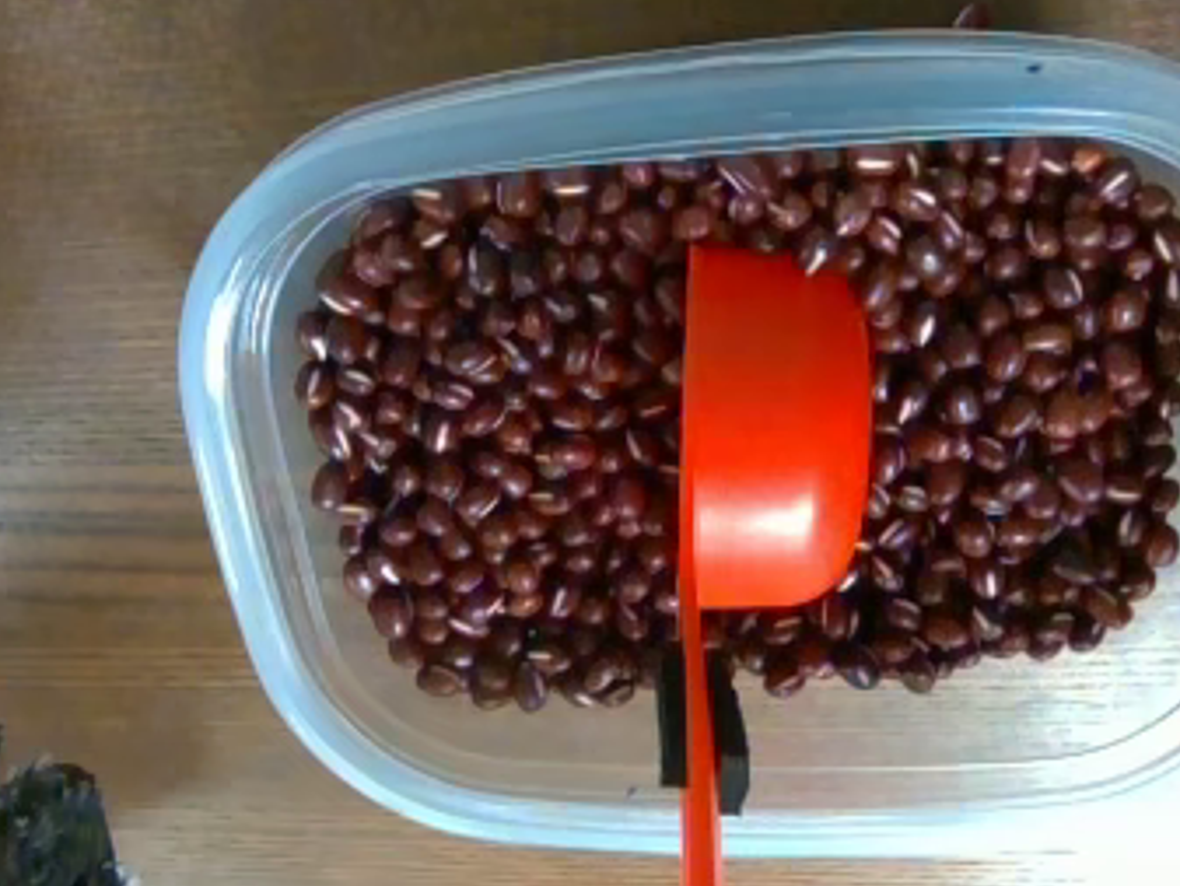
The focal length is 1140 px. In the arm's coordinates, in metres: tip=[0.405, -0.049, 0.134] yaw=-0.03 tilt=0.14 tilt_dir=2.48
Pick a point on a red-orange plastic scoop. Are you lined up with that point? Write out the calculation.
Red-orange plastic scoop: pixel (775, 393)
Spot straight below the gripper: (729, 484)
Gap right in the image ~ 0.007 m
Gap up in the image ~ 0.012 m
Image right, in the arm's axes = (cos(yaw), sin(yaw)) = (cos(-0.03), sin(-0.03)) = (1.000, -0.030)
Image up, in the arm's axes = (-sin(yaw), cos(yaw)) = (0.030, 1.000)
Move = gap right * image right + gap up * image up = 0.007 * (1.000, -0.030) + 0.012 * (0.030, 1.000) = (0.007, 0.012) m
Goal = tip + move = (0.405, -0.049) + (0.007, 0.012) = (0.412, -0.037) m
Length of the move = sqrt(0.007**2 + 0.012**2) = 0.014 m
Lined up (within 0.02 m)? 0.014 < 0.02, so yes
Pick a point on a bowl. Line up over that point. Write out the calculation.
Bowl: pixel (971, 772)
Spot straight below the gripper: (729, 484)
Gap right in the image ~ 0.039 m
Gap up in the image ~ -0.048 m
Image right, in the arm's axes = (cos(yaw), sin(yaw)) = (cos(-0.03), sin(-0.03)) = (1.000, -0.030)
Image up, in the arm's axes = (-sin(yaw), cos(yaw)) = (0.030, 1.000)
Move = gap right * image right + gap up * image up = 0.039 * (1.000, -0.030) + (-0.048) * (0.030, 1.000) = (0.038, -0.049) m
Goal = tip + move = (0.405, -0.049) + (0.038, -0.049) = (0.443, -0.098) m
Length of the move = sqrt(0.038**2 + (-0.049)**2) = 0.062 m
Already lined up (within 0.02 m)? 0.062 >= 0.02, so no
